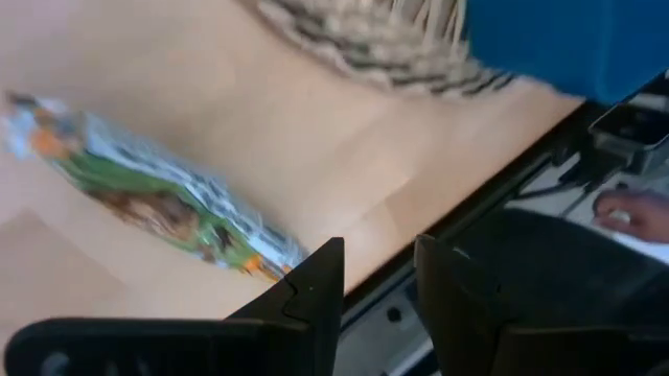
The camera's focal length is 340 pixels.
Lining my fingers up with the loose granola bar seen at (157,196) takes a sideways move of 73 mm left.
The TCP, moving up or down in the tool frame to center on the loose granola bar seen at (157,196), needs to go 14 mm up.
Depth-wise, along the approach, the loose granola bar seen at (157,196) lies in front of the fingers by 12 mm.
